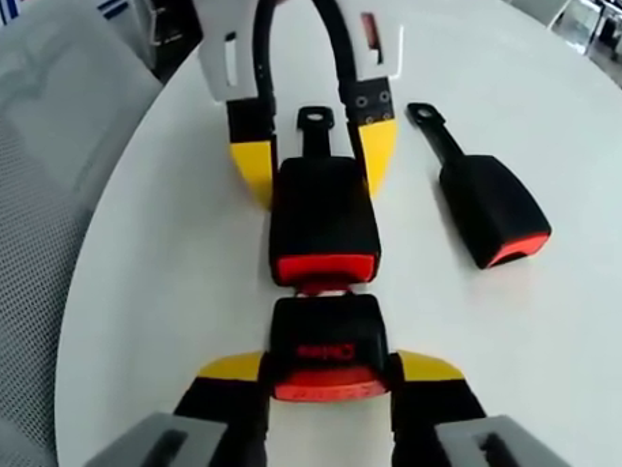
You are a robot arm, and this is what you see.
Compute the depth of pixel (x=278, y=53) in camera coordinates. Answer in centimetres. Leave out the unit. 30
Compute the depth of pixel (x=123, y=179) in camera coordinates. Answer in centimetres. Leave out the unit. 20
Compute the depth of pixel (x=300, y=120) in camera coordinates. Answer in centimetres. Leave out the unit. 21
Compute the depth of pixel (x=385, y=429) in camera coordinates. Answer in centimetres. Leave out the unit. 11
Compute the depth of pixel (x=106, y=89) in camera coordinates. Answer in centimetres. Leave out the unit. 21
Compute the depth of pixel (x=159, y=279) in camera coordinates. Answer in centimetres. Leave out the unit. 15
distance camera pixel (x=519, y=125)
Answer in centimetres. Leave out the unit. 23
